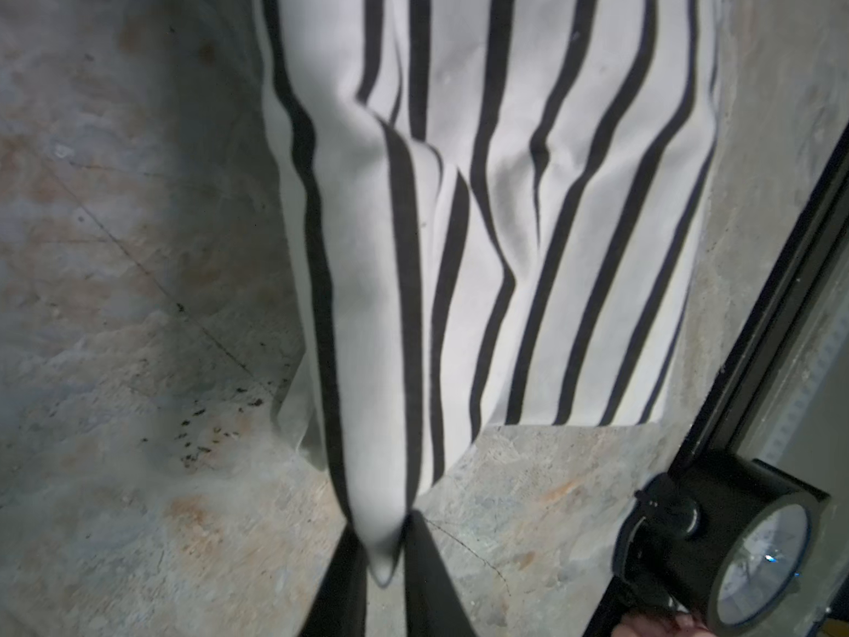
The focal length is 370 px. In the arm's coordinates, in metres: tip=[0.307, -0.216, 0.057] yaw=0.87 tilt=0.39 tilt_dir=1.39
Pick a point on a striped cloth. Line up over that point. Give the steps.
Striped cloth: pixel (492, 120)
Going straight down, the gripper lands at: (381, 530)
Error right in the image ≈ 0.047 m
Error up in the image ≈ 0.097 m
Image right, in the arm's axes = (cos(yaw), sin(yaw)) = (cos(0.87), sin(0.87)) = (0.645, 0.764)
Image up, in the arm's axes = (-sin(yaw), cos(yaw)) = (-0.764, 0.645)
Move = error right * image right + error up * image up = 0.047 * (0.645, 0.764) + 0.097 * (-0.764, 0.645) = (-0.044, 0.098) m
Target = tip + move = (0.307, -0.216) + (-0.044, 0.098) = (0.263, -0.118) m
Distance to move = sqrt((-0.044)^2 + 0.098^2) = 0.107 m
Lined up before the move (within 0.02 m)? 0.107 >= 0.02, so no
